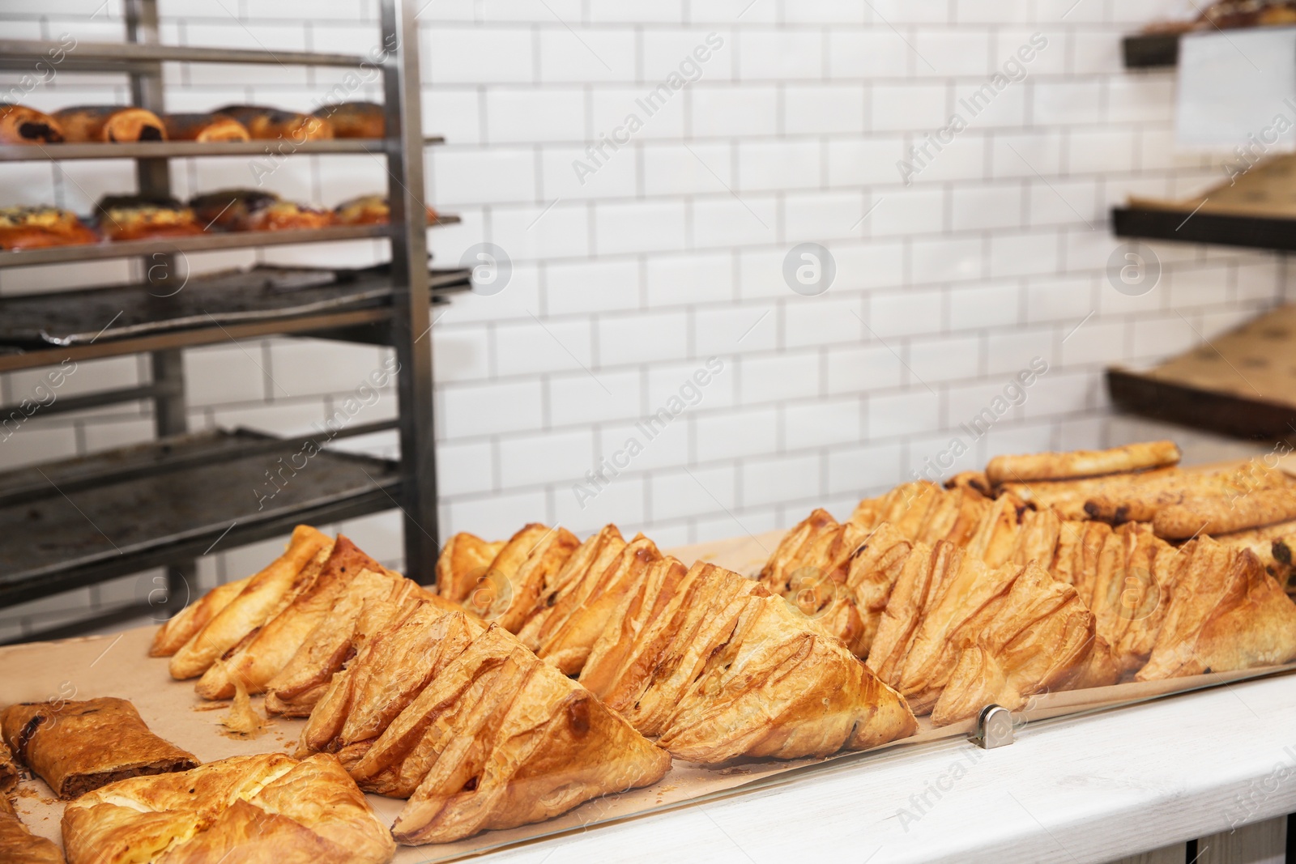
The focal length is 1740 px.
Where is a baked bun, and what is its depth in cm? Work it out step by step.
Location: (279, 123)
Edges: (217, 112), (332, 134)
Apparent size = √((332 - 217)² + (134 - 112)²) = 117 px
Real size ≈ 10.5 cm
Distance from the camera = focal length × real size / apparent size = 1740 × 10.5 / 117 = 156.2 cm
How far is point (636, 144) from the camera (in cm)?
147.7
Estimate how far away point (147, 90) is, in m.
1.60
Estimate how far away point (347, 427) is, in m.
1.39
